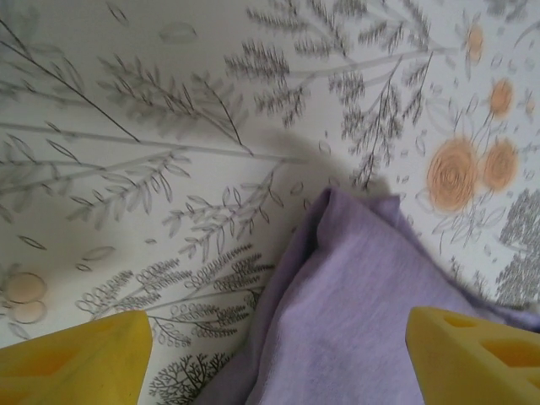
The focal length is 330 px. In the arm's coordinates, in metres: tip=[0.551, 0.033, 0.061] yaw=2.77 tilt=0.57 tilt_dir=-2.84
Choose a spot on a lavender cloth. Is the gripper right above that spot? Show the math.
Lavender cloth: pixel (325, 343)
Spot straight below the gripper: (233, 282)
Gap right in the picture ≈ 0.030 m
Gap up in the picture ≈ -0.025 m
Picture right, in the arm's axes = (cos(yaw), sin(yaw)) = (cos(2.77), sin(2.77)) = (-0.932, 0.363)
Picture up, in the arm's axes = (-sin(yaw), cos(yaw)) = (-0.363, -0.932)
Move = gap right × picture right + gap up × picture up = 0.030 × (-0.932, 0.363) + (-0.025) × (-0.363, -0.932) = (-0.019, 0.034) m
New position = tip + move = (0.551, 0.033) + (-0.019, 0.034) = (0.532, 0.067) m
Length of the move = √((-0.019)² + 0.034²) = 0.039 m
Lined up (within 0.02 m)? 0.039 ≥ 0.02, so no
